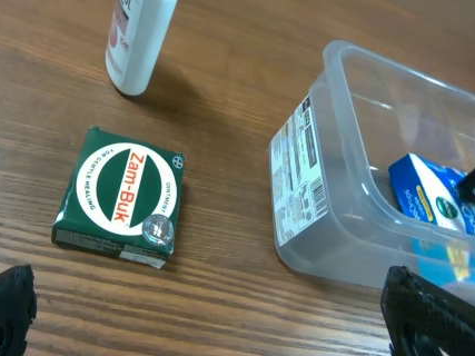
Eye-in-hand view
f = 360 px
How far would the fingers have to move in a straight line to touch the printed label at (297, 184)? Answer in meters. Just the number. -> 0.142
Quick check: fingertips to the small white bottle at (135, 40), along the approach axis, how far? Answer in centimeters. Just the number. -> 16.6
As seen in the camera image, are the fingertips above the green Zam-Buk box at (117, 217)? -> no
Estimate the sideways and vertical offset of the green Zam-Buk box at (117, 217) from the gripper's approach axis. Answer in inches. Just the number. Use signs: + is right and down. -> [-1.9, 1.6]
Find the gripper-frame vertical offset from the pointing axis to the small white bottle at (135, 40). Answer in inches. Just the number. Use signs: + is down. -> -1.5
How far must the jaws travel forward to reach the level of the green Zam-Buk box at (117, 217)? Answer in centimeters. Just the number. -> 8.4
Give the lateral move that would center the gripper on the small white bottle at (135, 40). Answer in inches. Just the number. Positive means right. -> -1.9
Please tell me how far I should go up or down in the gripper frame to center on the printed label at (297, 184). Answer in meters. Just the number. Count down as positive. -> 0.042
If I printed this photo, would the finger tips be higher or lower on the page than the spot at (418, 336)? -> higher
